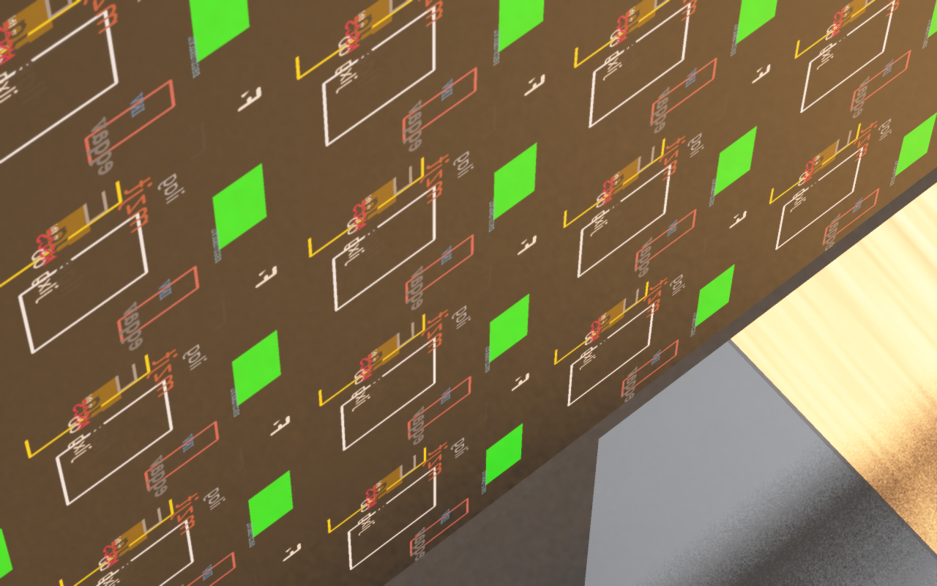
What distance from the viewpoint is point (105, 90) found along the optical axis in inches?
20.88

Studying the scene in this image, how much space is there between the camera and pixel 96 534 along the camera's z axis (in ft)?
2.142

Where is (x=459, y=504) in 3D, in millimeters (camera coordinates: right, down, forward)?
(-2, 47, 779)

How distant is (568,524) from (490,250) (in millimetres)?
208

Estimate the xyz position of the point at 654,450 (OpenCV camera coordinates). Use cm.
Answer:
(5.1, 4.3, 95.6)

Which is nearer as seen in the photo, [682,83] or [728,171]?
[682,83]

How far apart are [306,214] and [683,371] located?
0.224 m

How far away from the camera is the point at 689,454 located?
3.136ft

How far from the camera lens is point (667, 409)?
37.87 inches

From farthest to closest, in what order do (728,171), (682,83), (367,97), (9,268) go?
1. (728,171)
2. (682,83)
3. (367,97)
4. (9,268)

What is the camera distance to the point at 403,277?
0.662 meters

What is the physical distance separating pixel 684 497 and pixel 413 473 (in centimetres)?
21.8

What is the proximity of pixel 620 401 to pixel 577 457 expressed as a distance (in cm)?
4.6

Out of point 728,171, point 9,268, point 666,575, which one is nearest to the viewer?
point 9,268

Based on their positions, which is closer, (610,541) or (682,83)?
(682,83)

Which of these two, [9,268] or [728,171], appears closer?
[9,268]

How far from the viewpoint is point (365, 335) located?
2.201 ft

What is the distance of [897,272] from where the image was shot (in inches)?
39.10

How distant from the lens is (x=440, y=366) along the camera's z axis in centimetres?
70.9

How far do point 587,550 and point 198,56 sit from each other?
15.12 inches

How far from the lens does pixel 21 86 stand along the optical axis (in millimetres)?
512

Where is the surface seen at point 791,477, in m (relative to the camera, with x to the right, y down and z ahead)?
(0.087, 0.050, 0.953)

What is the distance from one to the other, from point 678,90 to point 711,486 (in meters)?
0.281
